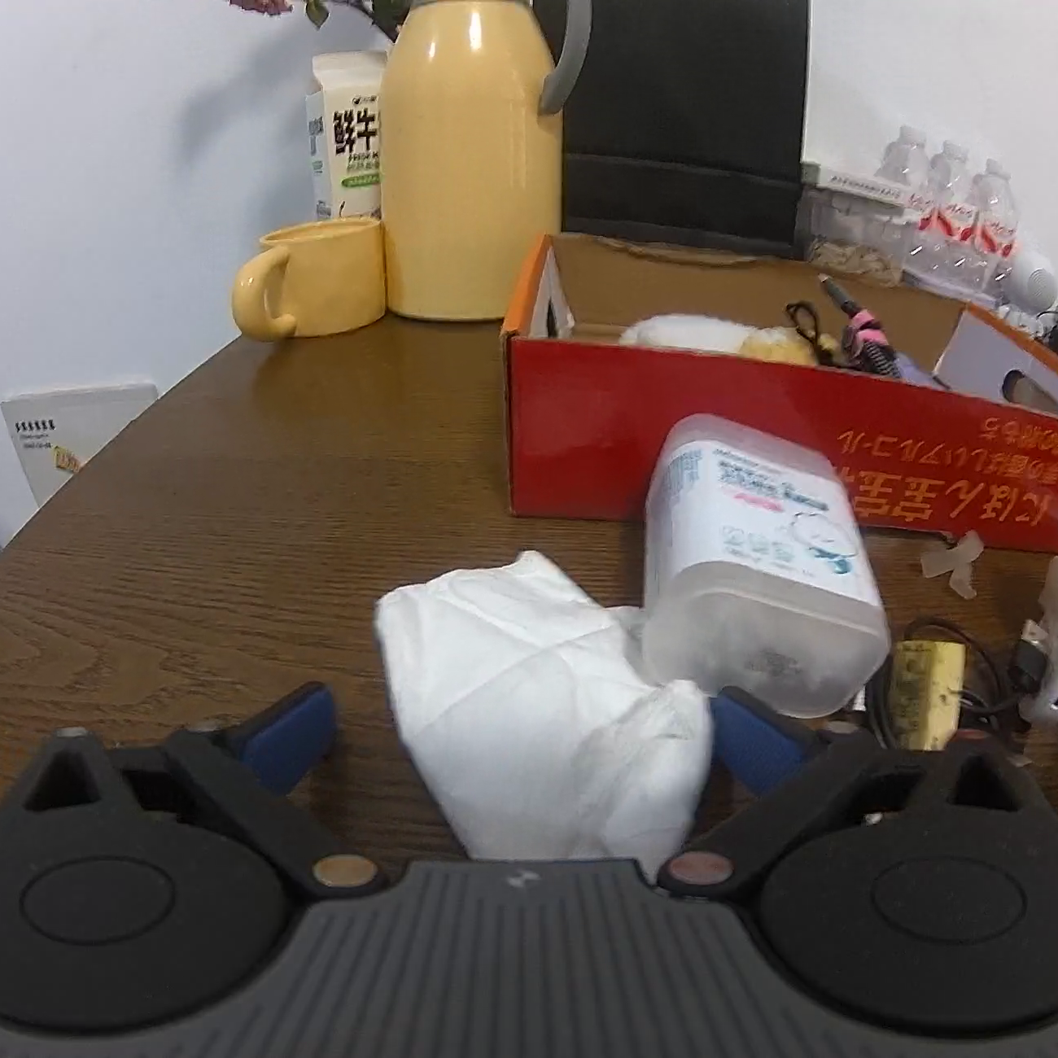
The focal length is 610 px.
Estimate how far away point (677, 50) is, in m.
0.393
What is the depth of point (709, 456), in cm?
17.1
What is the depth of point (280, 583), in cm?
20.1
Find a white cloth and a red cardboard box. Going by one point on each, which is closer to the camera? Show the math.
White cloth: pixel (530, 725), depth ≈ 14.2 cm
Red cardboard box: pixel (950, 461), depth ≈ 19.1 cm
Depths: 14.2 < 19.1
Closer to the camera: white cloth
